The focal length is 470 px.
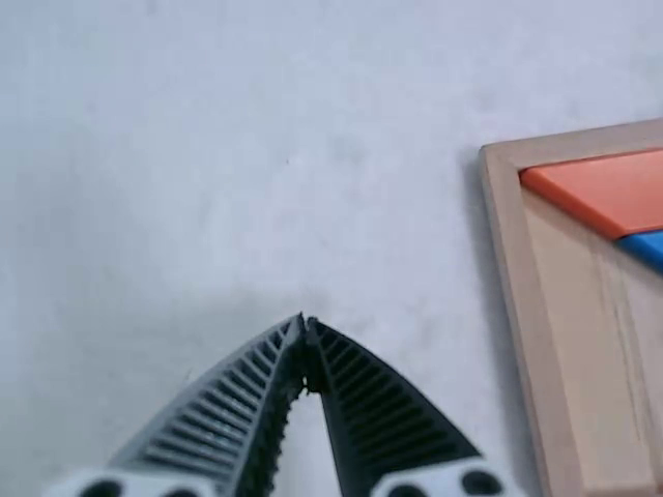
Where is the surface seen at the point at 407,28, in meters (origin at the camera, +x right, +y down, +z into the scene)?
(0.027, -0.078, 0.166)

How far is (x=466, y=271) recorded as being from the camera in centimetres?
14.8

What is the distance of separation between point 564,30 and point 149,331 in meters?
0.172

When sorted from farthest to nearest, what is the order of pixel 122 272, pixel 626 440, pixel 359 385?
pixel 122 272
pixel 626 440
pixel 359 385

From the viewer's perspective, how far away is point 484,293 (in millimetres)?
146

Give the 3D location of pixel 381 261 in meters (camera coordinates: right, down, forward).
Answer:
(0.016, 0.004, 0.151)

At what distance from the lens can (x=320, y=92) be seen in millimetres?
164

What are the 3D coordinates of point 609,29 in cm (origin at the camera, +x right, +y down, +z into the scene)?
(9.5, -7.5, 15.9)

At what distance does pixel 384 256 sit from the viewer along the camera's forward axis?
15.1 cm

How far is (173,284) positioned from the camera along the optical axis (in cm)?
15.5

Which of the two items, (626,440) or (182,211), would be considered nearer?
(626,440)

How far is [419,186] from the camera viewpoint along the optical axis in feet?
0.507

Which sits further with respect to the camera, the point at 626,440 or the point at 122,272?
the point at 122,272

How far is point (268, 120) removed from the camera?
0.539 feet

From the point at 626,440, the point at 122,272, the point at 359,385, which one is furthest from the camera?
the point at 122,272

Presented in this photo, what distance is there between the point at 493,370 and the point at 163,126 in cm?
13.8

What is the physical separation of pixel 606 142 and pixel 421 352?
0.087m

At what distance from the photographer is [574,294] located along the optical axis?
14.2 centimetres

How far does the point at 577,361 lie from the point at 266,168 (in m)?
0.115

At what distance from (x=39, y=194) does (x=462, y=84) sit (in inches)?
6.01

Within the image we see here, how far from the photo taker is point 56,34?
179 mm

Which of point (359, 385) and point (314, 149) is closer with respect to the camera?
point (359, 385)

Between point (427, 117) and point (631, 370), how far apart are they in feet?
0.327
